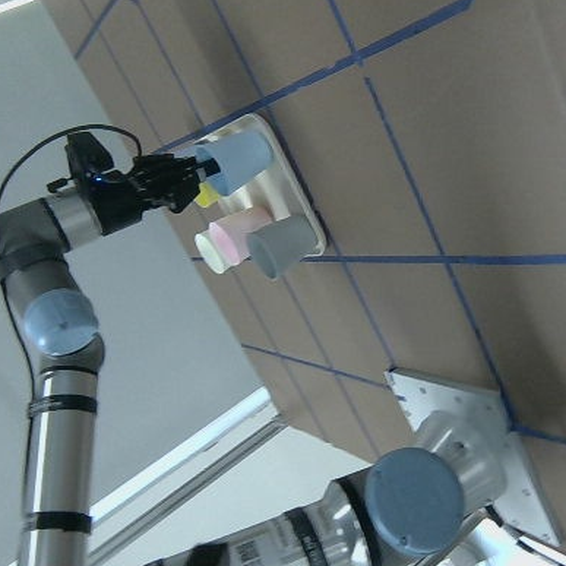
[request] What is the longest measurement of the cup @ [283, 243], in cm? Just the number.
[reply] 10.1
[request] Is the cup @ [283, 243] more than 5 cm wide, edge to edge?
[reply] Yes
